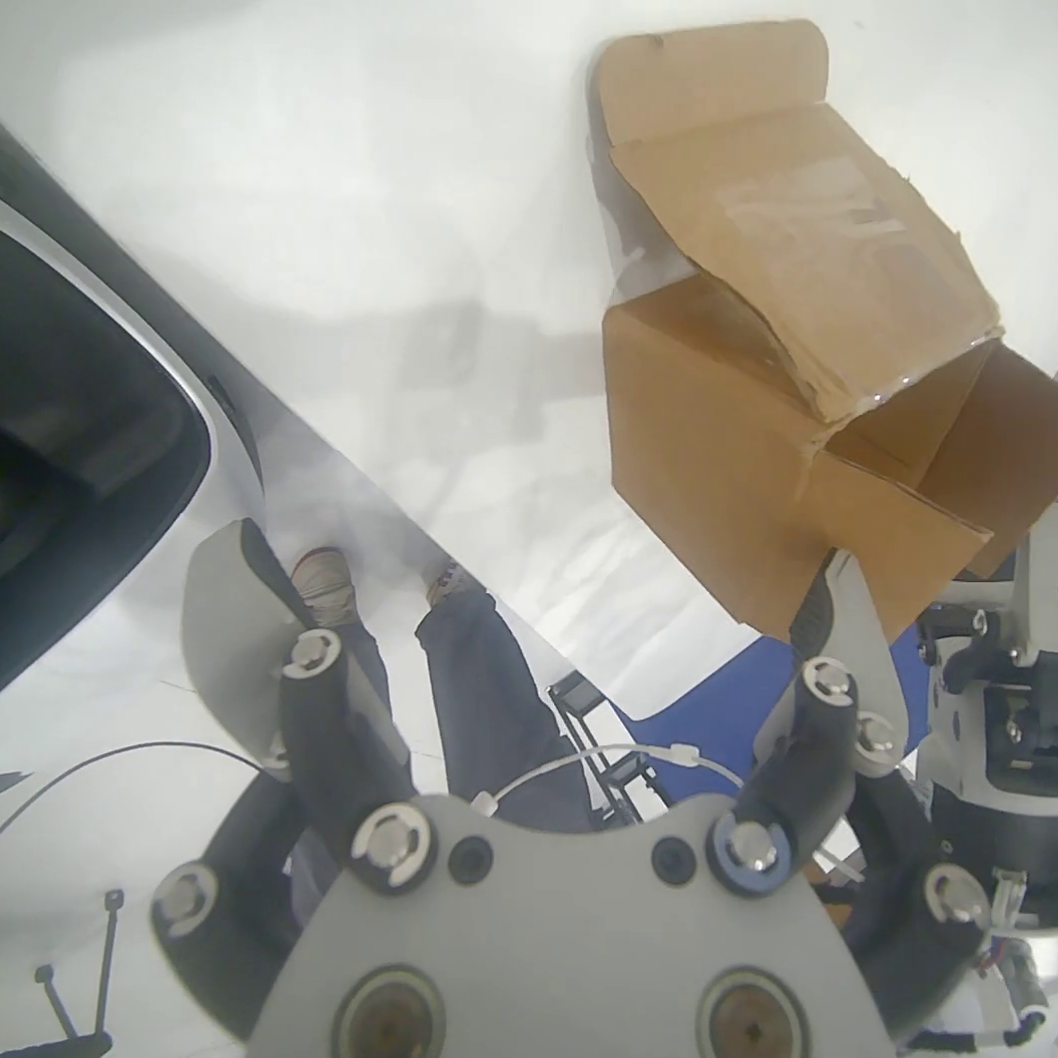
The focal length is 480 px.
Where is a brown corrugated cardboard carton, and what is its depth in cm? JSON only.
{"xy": [832, 299], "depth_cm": 10.4}
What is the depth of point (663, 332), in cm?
13.3
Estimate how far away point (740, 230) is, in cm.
10.9
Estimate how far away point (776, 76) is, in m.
0.124
